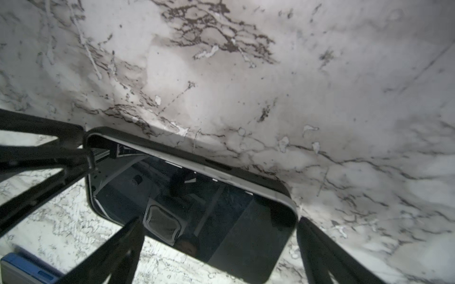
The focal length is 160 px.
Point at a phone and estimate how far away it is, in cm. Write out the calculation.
Pixel: (209, 208)
Edges: (93, 156), (286, 242)
Span in pixels = sqrt((286 - 93)^2 + (242 - 156)^2) = 211 px
True span: about 13.9 cm
Distance = focal length * true span / span in pixels = 160 * 13.9 / 211 = 10.5 cm
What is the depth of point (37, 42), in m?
0.112
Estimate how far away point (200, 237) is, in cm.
10.9
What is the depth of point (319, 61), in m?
0.084
